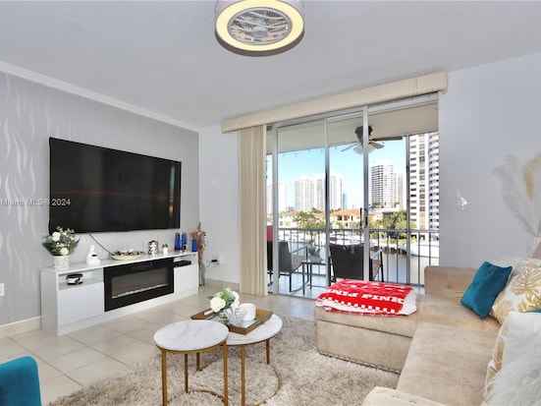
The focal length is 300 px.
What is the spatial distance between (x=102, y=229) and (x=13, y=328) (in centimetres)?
125

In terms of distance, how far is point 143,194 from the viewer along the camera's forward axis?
4032 millimetres

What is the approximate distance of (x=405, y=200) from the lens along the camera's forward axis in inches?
193

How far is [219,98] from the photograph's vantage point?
378 centimetres

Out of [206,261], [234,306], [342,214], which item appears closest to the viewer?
[234,306]

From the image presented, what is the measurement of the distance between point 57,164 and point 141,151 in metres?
1.13

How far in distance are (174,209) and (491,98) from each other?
414 centimetres

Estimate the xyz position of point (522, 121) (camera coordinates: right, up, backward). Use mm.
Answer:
(2427, 785, -2953)

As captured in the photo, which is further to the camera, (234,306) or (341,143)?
(341,143)

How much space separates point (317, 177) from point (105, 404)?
337 centimetres

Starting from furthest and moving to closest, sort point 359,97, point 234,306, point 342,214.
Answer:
1. point 342,214
2. point 359,97
3. point 234,306

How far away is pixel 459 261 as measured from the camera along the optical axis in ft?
10.6

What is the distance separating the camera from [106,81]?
125 inches

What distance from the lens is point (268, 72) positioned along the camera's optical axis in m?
3.09

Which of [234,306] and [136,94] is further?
[136,94]

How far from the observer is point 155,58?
2747 millimetres

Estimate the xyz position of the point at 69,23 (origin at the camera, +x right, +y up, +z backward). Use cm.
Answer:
(-154, 137, -220)

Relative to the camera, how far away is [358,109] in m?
3.78

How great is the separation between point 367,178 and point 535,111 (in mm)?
1669

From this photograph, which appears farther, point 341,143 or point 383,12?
point 341,143

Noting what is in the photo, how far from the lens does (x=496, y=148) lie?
10.1 feet

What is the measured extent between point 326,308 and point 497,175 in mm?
2128

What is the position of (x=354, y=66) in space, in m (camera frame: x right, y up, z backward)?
(0.85, 1.37, -3.02)
